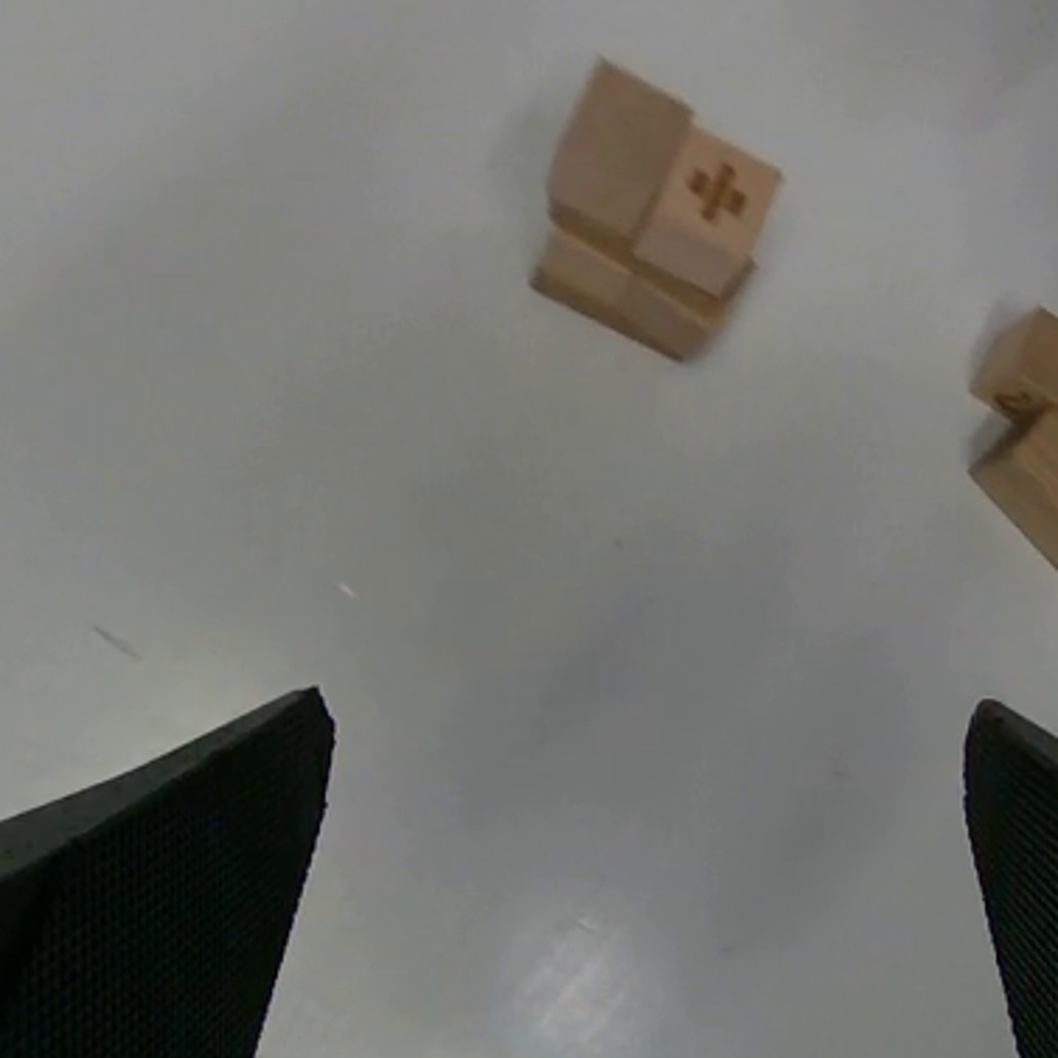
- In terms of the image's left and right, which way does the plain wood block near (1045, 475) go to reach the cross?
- Left.
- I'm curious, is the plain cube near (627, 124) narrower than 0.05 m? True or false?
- True.
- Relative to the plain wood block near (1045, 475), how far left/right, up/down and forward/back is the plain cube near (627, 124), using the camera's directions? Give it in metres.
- 0.144 m to the left, 0.086 m up and 0.094 m back.
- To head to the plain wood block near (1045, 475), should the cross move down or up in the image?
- Down.
